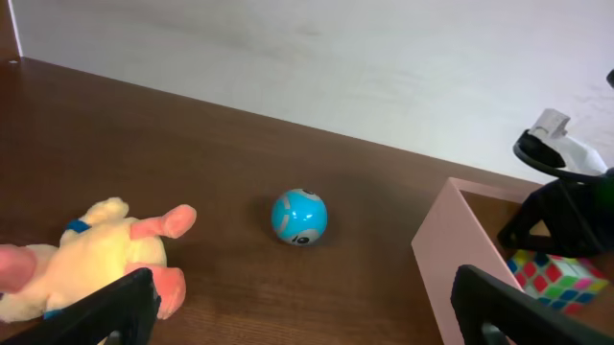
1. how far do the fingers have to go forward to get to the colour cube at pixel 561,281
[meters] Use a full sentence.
The fingertips would draw even with the colour cube at pixel 561,281 after a forward move of 0.157 m.
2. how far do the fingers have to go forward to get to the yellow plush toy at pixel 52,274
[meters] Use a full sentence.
The fingertips would draw even with the yellow plush toy at pixel 52,274 after a forward move of 0.092 m.
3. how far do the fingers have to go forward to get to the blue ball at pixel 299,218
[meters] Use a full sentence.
The fingertips would draw even with the blue ball at pixel 299,218 after a forward move of 0.188 m.
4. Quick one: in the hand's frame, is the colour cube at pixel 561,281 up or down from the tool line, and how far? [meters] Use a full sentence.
The TCP, moving up or down in the gripper's frame to center on the colour cube at pixel 561,281, needs to go 0.158 m down.
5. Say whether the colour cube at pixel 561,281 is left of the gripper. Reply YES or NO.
NO
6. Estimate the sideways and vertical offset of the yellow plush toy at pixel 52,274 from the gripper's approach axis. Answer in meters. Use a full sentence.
Aligning the claw with the yellow plush toy at pixel 52,274 in the end effector's frame takes 0.179 m left and 0.087 m down.
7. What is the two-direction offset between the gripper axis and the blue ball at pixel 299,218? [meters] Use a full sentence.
The in-plane displacement from the gripper axis to the blue ball at pixel 299,218 amounts to 0.008 m left and 0.105 m down.
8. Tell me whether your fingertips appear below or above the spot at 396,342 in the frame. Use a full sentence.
The fingertips appear above the spot at 396,342 in the frame.
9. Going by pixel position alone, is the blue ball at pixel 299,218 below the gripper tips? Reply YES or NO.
NO.
